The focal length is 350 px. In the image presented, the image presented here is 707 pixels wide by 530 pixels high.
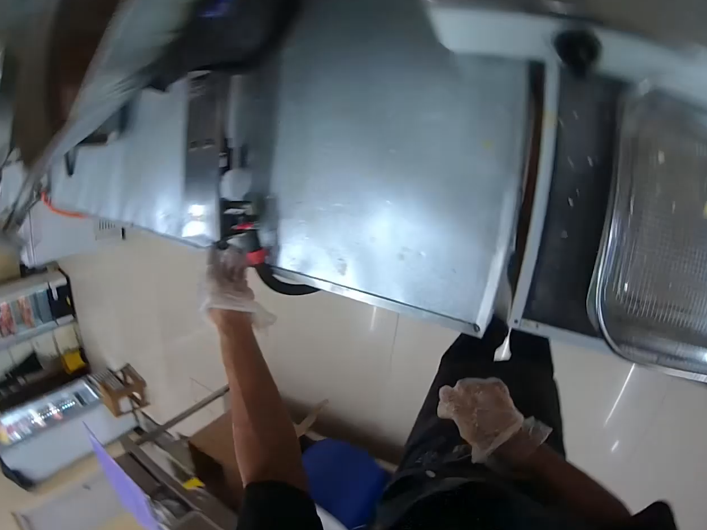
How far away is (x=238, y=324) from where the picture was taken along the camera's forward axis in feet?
1.438

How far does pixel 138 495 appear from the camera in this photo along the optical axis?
0.903 metres

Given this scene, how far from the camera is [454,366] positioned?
0.801 metres

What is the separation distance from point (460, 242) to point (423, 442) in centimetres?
38.5

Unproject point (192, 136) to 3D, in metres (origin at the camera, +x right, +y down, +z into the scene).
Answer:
(-0.227, -0.185, 0.435)

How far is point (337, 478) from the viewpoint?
1011mm

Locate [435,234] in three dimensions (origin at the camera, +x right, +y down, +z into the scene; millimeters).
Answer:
(91, -34, 380)

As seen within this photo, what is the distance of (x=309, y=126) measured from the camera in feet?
1.406

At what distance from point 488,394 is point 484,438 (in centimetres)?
5.3

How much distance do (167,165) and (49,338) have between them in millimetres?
3350

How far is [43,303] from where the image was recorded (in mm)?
2397

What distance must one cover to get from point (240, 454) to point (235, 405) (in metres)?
0.068

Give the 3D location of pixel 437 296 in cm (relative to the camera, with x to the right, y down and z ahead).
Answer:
(9.5, 3.5, 38.6)

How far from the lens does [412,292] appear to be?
402 mm

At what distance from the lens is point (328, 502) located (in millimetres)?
922

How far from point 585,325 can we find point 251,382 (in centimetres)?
40.7

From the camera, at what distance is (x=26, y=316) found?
7.201 ft

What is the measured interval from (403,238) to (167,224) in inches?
17.43
